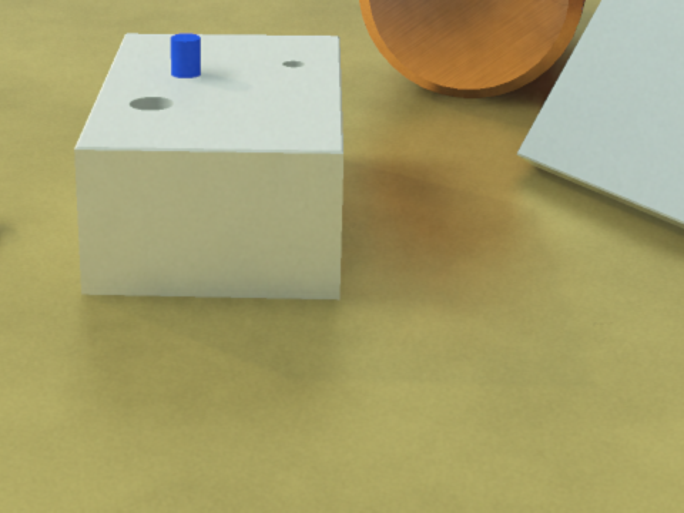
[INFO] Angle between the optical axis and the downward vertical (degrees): 66 deg
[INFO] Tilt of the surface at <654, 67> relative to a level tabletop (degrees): 55 deg
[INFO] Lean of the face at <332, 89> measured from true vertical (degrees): 87 deg
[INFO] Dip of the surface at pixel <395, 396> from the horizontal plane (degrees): 0 deg
